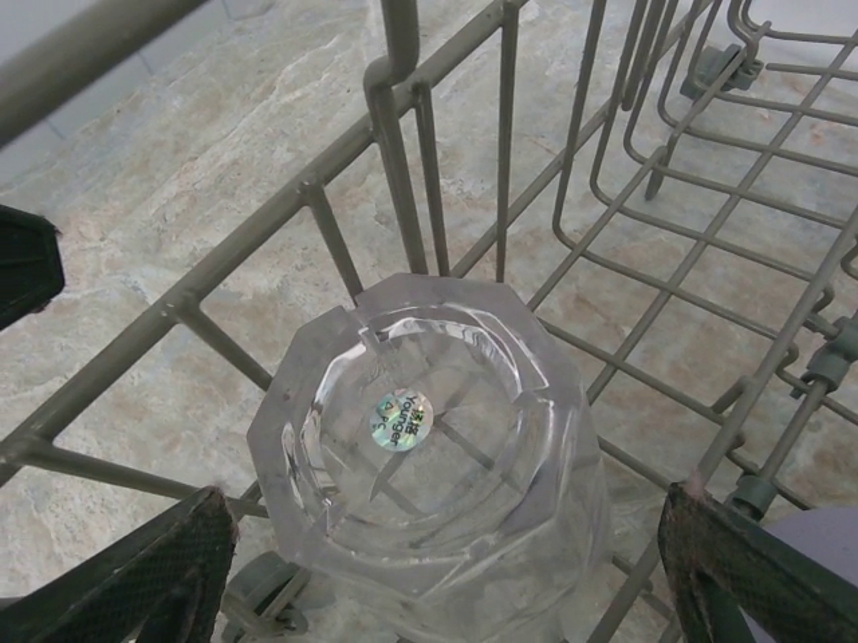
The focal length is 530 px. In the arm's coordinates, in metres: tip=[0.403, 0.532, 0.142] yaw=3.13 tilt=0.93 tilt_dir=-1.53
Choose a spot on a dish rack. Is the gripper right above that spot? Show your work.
Dish rack: at (398, 52)
Spot straight below the gripper: (445, 513)
Error right in the picture ≈ -0.003 m
Error up in the picture ≈ 0.056 m
Picture right, in the arm's axes = (cos(yaw), sin(yaw)) = (cos(3.13), sin(3.13)) = (-1.000, 0.012)
Picture up, in the arm's axes = (-sin(yaw), cos(yaw)) = (-0.012, -1.000)
Move = error right × picture right + error up × picture up = -0.003 × (-1.000, 0.012) + 0.056 × (-0.012, -1.000) = (0.002, -0.056) m
Goal = tip + move = (0.403, 0.532) + (0.002, -0.056) = (0.405, 0.476) m
Distance to move = √(0.002² + (-0.056)²) = 0.056 m
Lined up (within 0.02 m)? 0.056 ≥ 0.02, so no
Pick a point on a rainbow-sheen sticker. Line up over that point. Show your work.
Rainbow-sheen sticker: at (400, 418)
Spot straight below the gripper: (445, 513)
Error right in the picture ≈ -0.009 m
Error up in the picture ≈ 0.019 m
Picture right, in the arm's axes = (cos(yaw), sin(yaw)) = (cos(3.13), sin(3.13)) = (-1.000, 0.012)
Picture up, in the arm's axes = (-sin(yaw), cos(yaw)) = (-0.012, -1.000)
Move = error right × picture right + error up × picture up = -0.009 × (-1.000, 0.012) + 0.019 × (-0.012, -1.000) = (0.009, -0.019) m
Goal = tip + move = (0.403, 0.532) + (0.009, -0.019) = (0.412, 0.513) m
Distance to move = √(0.009² + (-0.019)²) = 0.021 m
Lined up before the move (within 0.02 m)? 0.021 ≥ 0.02, so no
